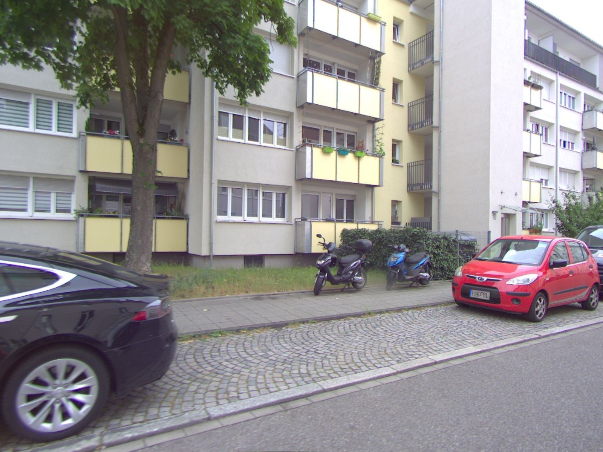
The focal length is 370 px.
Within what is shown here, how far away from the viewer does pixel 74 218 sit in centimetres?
1253

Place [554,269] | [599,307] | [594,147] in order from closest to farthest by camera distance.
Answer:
[554,269]
[599,307]
[594,147]

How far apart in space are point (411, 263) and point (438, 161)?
7997mm

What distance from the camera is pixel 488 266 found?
7332 mm

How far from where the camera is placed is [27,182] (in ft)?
39.6

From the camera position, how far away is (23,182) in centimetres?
1210

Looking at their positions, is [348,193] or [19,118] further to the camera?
[348,193]

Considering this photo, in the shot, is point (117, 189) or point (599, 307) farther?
point (117, 189)

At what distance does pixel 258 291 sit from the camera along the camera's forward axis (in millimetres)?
8123

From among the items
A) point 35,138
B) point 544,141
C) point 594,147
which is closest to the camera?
point 35,138

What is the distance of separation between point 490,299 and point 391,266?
3030 mm

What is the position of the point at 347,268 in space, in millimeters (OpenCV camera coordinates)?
(1097, 979, 8958)

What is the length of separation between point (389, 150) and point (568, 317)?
12351mm

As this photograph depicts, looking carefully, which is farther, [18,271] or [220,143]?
[220,143]

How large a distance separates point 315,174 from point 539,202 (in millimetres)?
18335

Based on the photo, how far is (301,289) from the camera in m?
8.52

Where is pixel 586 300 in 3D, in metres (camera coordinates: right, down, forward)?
(6.14, 1.54, 8.33)

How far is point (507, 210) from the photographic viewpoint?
15851 millimetres

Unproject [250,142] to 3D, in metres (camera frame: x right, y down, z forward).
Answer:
(-1.88, -2.93, 13.58)

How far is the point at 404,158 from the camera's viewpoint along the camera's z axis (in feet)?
59.4

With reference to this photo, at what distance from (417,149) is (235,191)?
383 inches

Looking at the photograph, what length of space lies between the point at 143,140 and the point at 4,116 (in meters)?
7.50

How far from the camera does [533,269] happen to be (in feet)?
23.4
